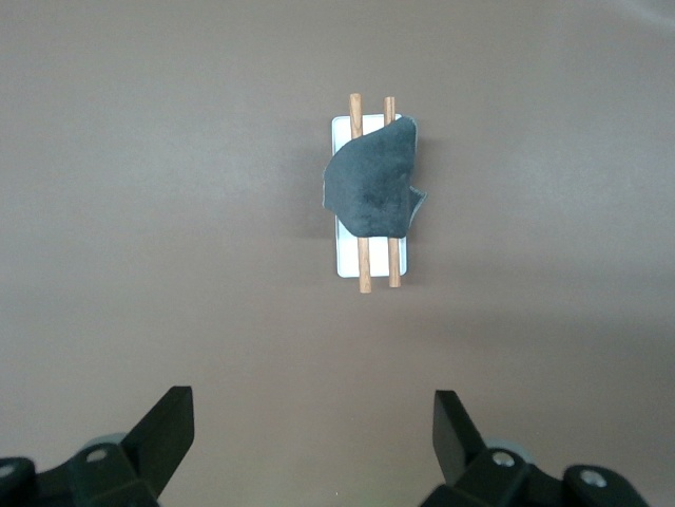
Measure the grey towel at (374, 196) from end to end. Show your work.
Physical span: about 12.1 cm
Edges: (365, 135), (380, 235)
Span in the image = sqrt((380 - 365)^2 + (235 - 135)^2) = 101 px
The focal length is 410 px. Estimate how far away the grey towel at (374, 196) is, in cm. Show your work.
Distance = focal length * physical span / span in the image = 410 * 12.1 / 101 = 49.1 cm
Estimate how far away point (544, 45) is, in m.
0.590
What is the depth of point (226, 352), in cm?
66.2
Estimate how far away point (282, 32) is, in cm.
60.4
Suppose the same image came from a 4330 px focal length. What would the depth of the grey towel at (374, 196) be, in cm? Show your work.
Distance = focal length * physical span / span in the image = 4330 * 12.1 / 101 = 518.7 cm
